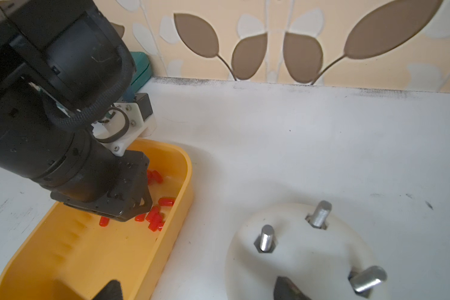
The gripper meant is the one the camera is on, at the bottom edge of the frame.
required lateral move for the yellow oblong plastic tray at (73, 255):
left
forward gap from the jaw tips along the approach axis to the yellow oblong plastic tray (cm):
15.4
